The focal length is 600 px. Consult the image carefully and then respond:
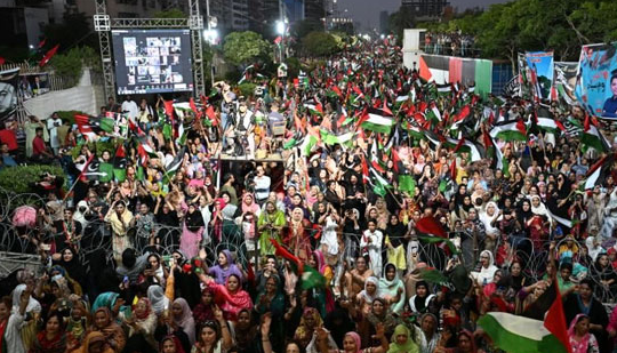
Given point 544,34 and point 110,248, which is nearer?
point 110,248

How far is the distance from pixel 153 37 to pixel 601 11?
697 inches

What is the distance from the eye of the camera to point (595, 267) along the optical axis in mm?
6897

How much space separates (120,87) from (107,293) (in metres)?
19.4

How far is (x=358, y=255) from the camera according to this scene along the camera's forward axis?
8.04 m

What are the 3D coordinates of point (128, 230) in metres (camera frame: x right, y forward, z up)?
(-2.48, 8.35, -0.75)

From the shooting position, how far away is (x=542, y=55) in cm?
2437

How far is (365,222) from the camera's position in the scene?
923 centimetres

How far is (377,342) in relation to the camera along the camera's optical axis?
5.78 m

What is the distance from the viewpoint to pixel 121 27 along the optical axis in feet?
78.8

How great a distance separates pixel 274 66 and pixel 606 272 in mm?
41304

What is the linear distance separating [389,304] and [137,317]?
2555 mm

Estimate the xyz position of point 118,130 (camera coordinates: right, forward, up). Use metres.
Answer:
(-5.11, 16.35, 1.22)

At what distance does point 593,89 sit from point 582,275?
50.6 ft

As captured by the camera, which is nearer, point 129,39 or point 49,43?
point 129,39

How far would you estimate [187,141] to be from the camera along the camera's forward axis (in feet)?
51.7

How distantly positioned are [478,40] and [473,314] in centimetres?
3415

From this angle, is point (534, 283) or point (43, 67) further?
point (43, 67)

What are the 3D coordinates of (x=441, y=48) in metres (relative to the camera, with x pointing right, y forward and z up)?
(11.21, 50.08, 10.76)

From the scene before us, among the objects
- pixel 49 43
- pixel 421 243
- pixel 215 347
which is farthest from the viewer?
pixel 49 43

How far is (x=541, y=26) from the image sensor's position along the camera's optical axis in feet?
86.2

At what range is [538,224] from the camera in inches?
325

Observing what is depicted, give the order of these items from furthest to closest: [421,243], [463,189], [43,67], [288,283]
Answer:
[43,67]
[463,189]
[421,243]
[288,283]
